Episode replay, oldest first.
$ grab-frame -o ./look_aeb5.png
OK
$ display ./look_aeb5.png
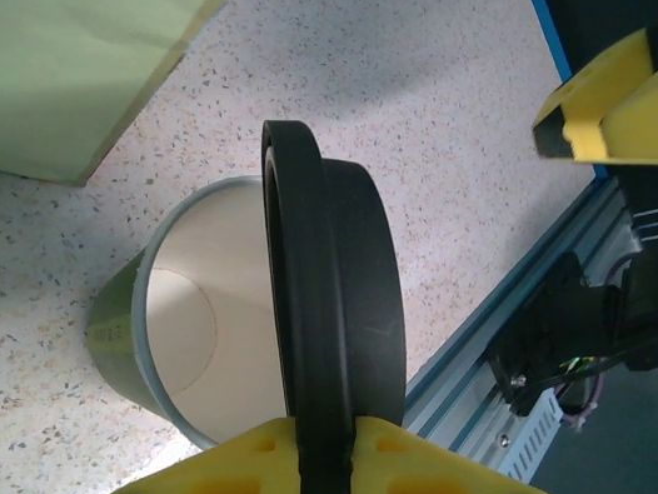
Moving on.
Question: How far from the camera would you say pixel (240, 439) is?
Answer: About 0.078 m

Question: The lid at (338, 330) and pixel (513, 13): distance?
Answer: About 0.587 m

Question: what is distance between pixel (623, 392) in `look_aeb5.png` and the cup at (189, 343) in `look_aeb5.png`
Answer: About 0.537 m

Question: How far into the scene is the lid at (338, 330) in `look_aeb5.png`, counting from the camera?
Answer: About 0.075 m

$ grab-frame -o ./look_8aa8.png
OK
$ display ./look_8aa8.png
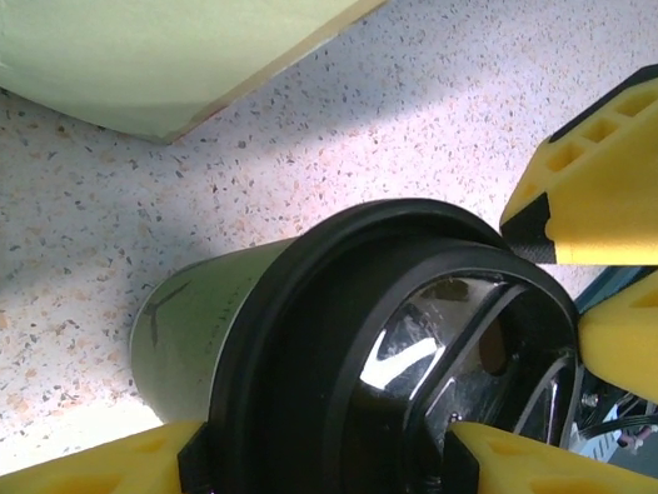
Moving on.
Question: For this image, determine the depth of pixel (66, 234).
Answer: About 0.163 m

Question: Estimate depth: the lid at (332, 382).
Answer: About 0.080 m

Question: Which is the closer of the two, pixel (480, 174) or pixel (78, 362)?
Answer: Pixel (78, 362)

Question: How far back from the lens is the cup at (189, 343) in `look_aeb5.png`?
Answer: About 0.241 m

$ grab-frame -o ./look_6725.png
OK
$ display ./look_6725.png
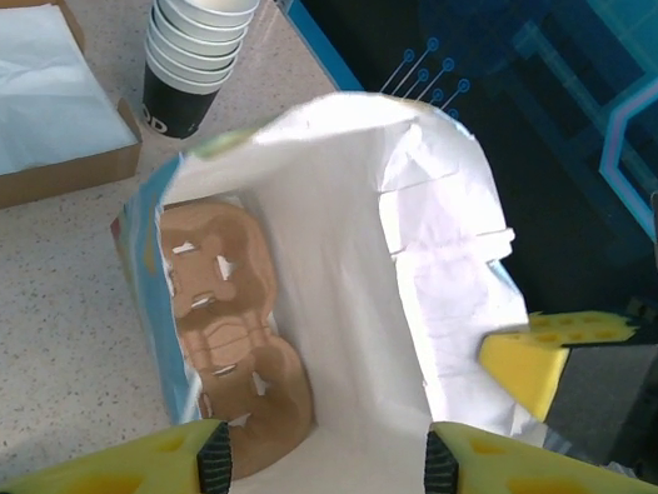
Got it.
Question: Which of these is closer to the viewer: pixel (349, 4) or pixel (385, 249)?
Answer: Pixel (385, 249)

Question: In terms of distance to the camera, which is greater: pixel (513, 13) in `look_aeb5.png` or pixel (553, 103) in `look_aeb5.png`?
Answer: Pixel (513, 13) in `look_aeb5.png`

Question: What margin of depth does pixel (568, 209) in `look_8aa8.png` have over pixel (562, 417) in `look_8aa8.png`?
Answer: About 0.023 m

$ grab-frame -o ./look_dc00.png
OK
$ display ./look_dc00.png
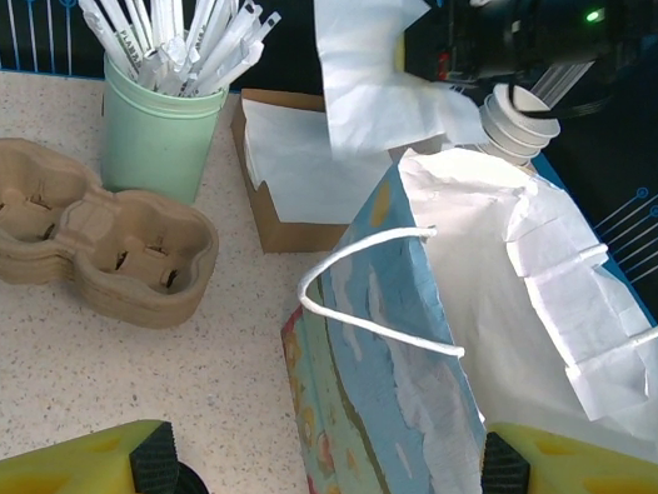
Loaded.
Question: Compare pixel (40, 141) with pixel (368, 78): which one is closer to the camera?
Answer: Pixel (368, 78)

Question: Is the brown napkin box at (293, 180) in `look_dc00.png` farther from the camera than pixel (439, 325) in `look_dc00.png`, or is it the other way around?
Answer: The brown napkin box at (293, 180) in `look_dc00.png`

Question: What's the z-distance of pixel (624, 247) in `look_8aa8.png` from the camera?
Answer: About 0.150 m

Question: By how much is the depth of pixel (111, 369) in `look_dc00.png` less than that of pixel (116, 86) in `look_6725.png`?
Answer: 0.156 m

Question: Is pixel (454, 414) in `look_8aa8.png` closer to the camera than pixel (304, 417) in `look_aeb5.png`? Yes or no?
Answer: No

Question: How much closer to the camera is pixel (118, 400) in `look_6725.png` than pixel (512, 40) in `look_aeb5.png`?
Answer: 0.126 m

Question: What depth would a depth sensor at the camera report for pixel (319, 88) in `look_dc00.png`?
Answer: About 0.756 m

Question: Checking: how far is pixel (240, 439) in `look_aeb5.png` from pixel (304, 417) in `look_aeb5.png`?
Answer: About 0.012 m

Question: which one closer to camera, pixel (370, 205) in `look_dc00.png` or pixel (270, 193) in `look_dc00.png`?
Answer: Pixel (370, 205) in `look_dc00.png`

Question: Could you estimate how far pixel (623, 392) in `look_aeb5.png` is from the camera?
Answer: About 0.562 m

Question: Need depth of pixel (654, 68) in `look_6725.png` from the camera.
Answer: About 0.518 m

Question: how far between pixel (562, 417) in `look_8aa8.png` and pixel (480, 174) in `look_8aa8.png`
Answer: About 0.208 m

